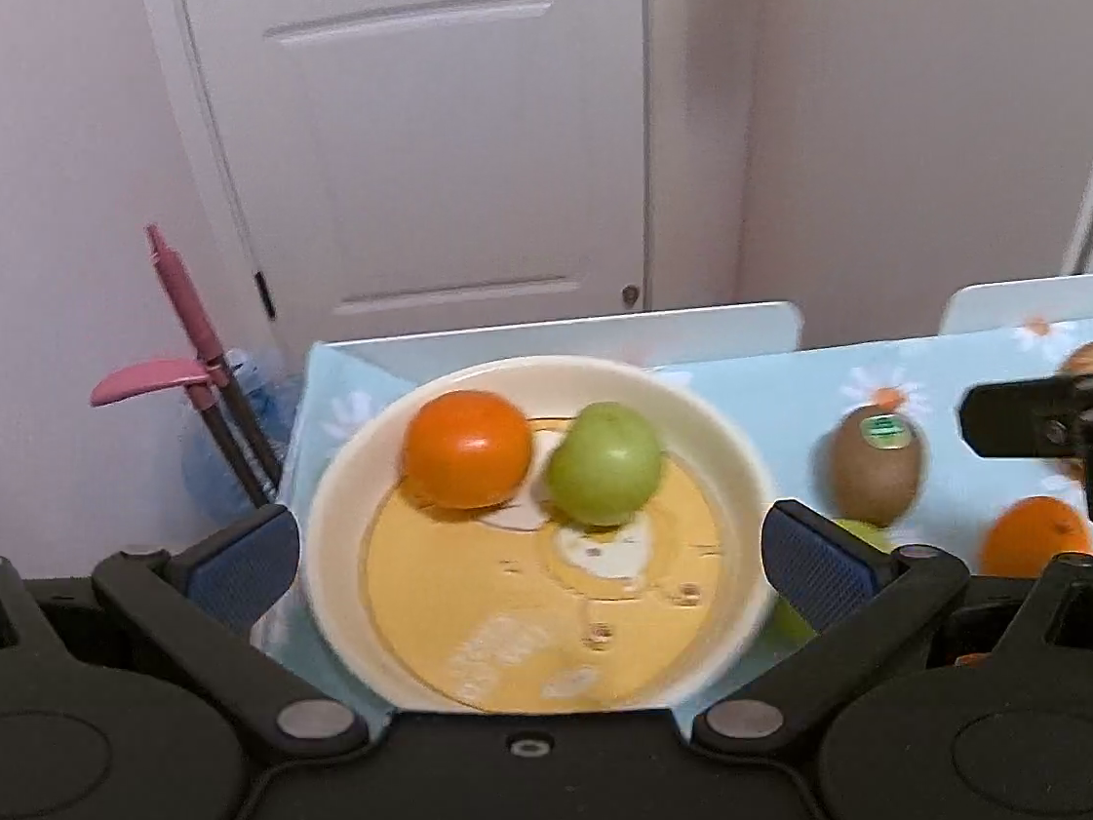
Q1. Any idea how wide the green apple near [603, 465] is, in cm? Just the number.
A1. 4.6

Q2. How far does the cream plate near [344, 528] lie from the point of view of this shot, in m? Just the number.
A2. 0.311

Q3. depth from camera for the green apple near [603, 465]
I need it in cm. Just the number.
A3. 29.7

